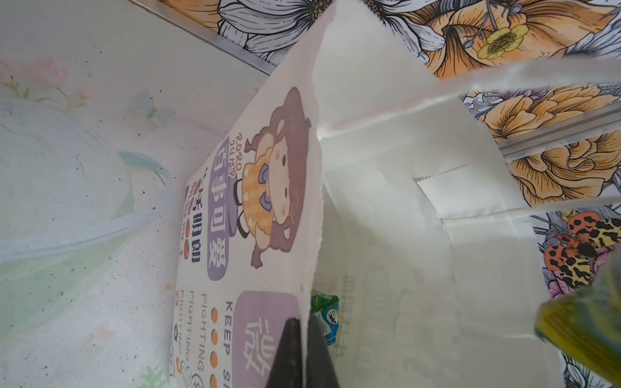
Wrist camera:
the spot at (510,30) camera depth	40.2 centimeters
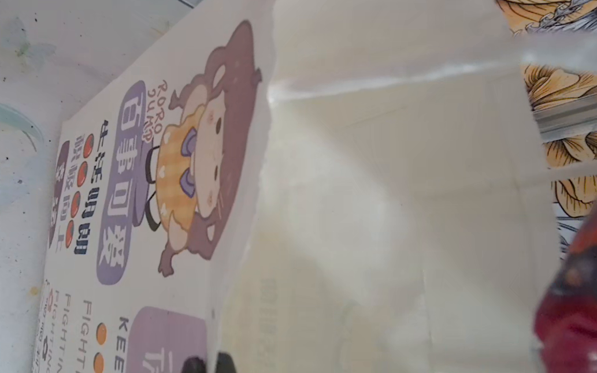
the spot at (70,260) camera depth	20.7 centimeters
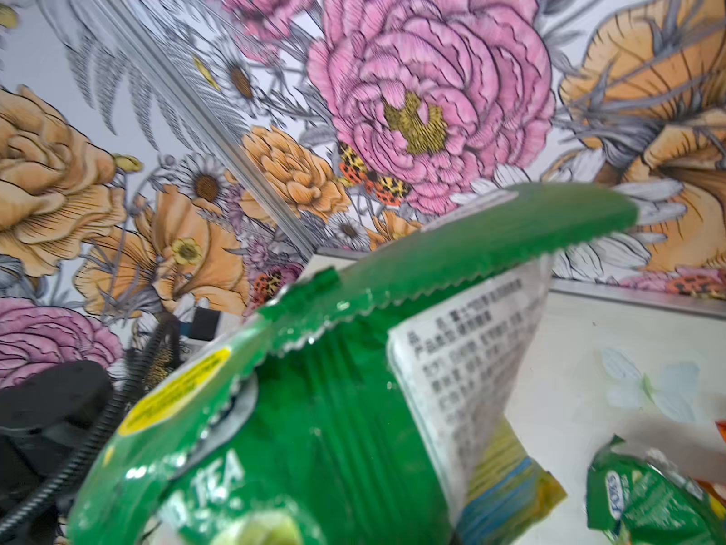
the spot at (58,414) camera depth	21.5 centimeters
